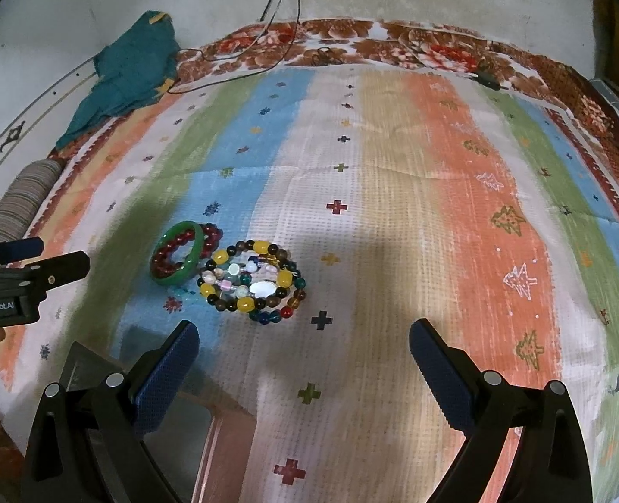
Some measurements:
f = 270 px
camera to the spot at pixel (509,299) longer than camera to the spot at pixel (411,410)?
Yes.

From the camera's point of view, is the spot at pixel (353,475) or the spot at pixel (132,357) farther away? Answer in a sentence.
That would be the spot at pixel (132,357).

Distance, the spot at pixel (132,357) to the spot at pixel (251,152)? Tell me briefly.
Straight line: 0.288 m.

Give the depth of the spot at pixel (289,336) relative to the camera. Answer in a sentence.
It's roughly 0.195 m from the lens.

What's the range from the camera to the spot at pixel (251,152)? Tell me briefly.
0.337 m, roughly.

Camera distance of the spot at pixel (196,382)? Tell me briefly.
About 0.182 m from the camera.

